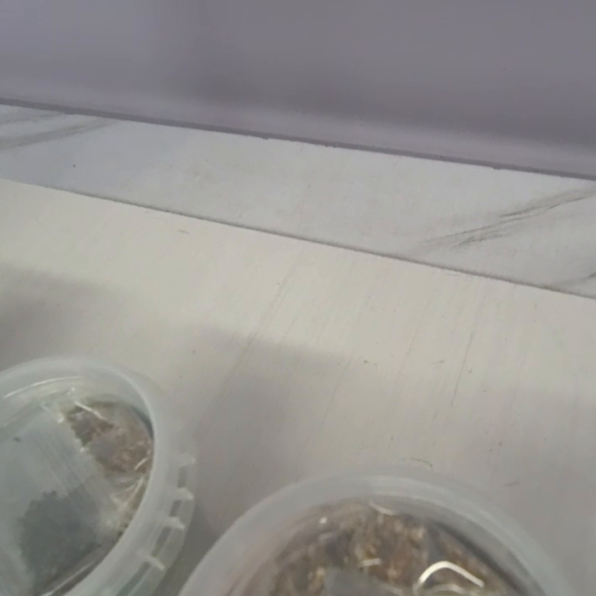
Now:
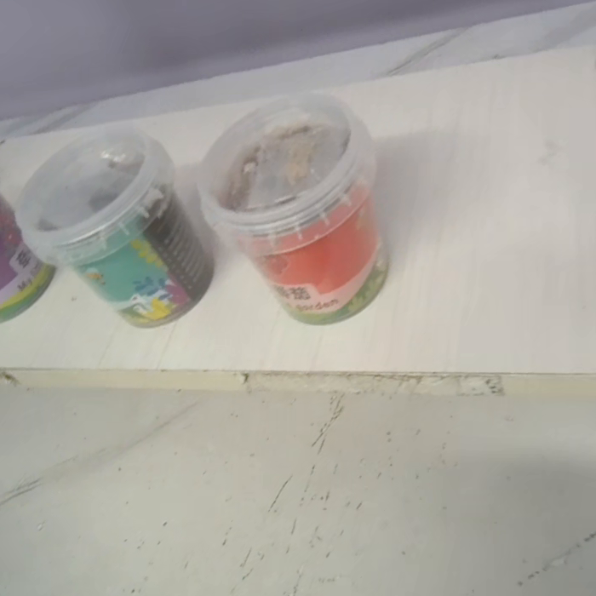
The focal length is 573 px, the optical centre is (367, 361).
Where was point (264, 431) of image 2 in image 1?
out of view
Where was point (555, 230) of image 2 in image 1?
out of view
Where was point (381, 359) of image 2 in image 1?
out of view
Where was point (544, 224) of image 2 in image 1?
out of view
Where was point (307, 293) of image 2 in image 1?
out of view
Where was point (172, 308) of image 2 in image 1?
out of view
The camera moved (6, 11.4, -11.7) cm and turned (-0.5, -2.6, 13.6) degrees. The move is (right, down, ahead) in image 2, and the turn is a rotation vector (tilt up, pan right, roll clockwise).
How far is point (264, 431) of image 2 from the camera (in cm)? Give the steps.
In image 1: out of view, so can't triangulate
Depth ~ 31.4 cm
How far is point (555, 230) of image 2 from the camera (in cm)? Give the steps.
In image 1: out of view, so can't triangulate
Depth ~ 24.8 cm
